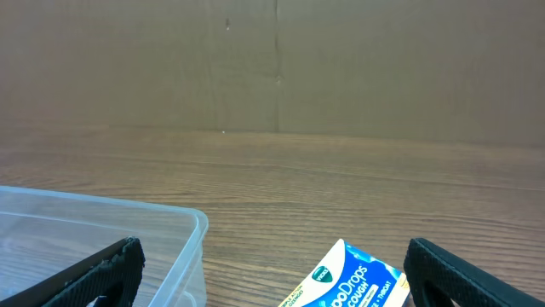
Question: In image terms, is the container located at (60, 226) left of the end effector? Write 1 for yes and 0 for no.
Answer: 1

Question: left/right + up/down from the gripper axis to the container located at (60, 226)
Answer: The gripper should go 22.3 cm to the left and 12.0 cm down.

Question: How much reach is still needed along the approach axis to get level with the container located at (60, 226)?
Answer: Still 15.7 cm.

